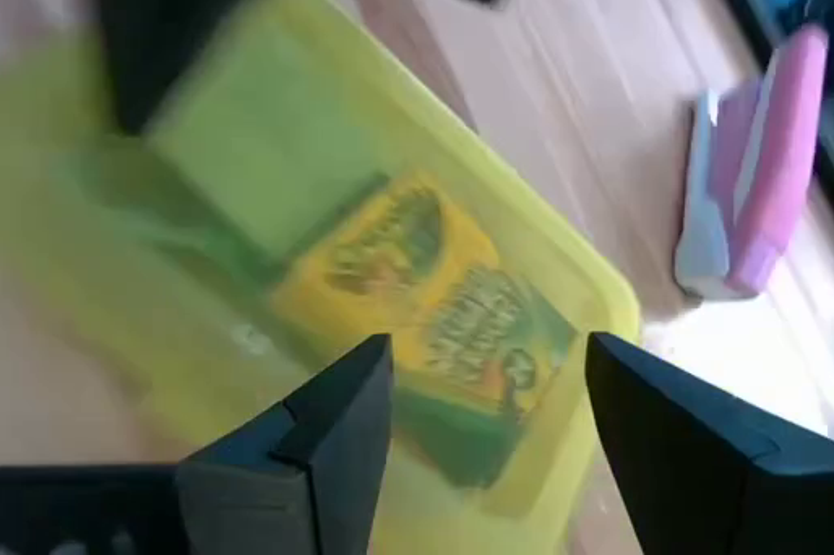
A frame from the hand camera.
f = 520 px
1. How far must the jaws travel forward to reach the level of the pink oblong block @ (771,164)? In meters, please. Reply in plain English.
The approach depth from the fingertips to the pink oblong block @ (771,164) is about 0.206 m.
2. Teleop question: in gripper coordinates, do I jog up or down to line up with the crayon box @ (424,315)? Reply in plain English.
In the gripper's frame, pointing straight at the crayon box @ (424,315) requires the gripper to move down.
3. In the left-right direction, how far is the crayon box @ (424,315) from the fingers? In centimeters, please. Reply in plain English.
For the fingers to line up with the crayon box @ (424,315), the hand should shift 2.1 cm to the left.
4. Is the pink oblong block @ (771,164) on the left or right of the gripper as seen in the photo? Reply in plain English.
Relative to the gripper, the pink oblong block @ (771,164) is on the right.
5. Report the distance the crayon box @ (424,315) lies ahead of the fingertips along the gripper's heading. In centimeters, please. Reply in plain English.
Along the gripper's pointing direction, the crayon box @ (424,315) lies ahead of the fingertips by 11.0 cm.
